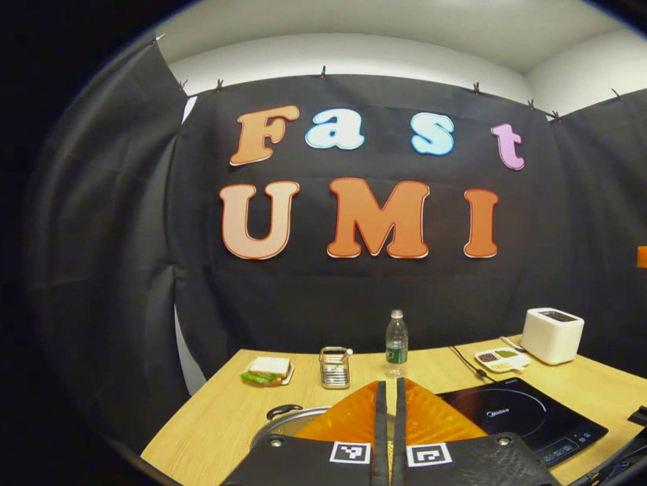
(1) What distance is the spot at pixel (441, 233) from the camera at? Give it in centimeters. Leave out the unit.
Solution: 85.5
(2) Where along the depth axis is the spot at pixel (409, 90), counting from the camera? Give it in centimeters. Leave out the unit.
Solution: 86.3
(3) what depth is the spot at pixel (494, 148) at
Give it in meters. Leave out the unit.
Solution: 0.805
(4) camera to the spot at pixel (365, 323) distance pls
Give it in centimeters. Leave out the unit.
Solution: 88.6
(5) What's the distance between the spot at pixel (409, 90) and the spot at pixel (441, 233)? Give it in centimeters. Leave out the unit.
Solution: 73.9
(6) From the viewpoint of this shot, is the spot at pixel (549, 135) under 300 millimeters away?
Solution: no
